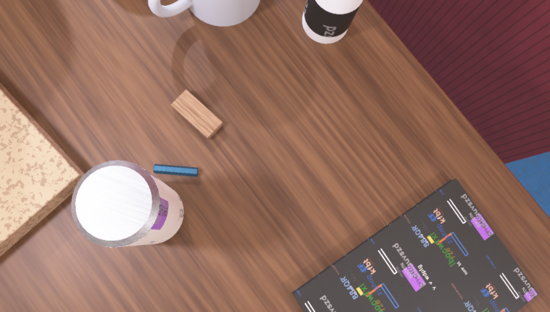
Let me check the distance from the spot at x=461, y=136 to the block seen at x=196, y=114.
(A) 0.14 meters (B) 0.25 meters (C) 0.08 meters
(B) 0.25 meters
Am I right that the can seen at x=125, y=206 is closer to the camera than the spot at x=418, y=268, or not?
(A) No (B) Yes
(B) Yes
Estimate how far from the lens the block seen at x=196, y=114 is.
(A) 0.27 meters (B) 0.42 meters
(B) 0.42 meters
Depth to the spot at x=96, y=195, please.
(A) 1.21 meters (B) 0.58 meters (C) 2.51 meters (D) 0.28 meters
(D) 0.28 meters
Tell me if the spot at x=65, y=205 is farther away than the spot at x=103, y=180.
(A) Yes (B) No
(A) Yes
